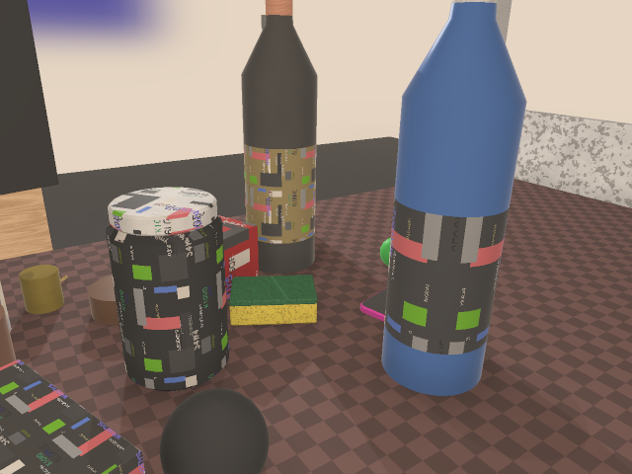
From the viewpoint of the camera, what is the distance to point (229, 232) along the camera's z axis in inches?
21.54

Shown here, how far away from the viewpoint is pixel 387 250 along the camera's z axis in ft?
2.04

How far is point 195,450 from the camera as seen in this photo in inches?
11.06

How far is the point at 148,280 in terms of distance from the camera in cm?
36.6

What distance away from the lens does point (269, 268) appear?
62.0 centimetres

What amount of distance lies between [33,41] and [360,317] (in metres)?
0.47

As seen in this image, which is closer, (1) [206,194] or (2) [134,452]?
(2) [134,452]

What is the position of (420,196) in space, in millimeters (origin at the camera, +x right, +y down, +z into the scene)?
(75, -30, 361)

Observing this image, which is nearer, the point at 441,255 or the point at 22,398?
the point at 22,398

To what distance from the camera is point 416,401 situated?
15.87 inches

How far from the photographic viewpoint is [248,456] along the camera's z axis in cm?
28.9

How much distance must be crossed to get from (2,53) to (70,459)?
1.557ft

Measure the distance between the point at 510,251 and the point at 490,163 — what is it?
0.40 m

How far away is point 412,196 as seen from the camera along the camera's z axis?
0.37m

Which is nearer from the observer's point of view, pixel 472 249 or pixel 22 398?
pixel 22 398

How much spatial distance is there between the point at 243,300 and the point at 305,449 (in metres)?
0.18

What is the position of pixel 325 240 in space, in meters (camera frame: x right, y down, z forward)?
(0.014, 0.005, 0.727)
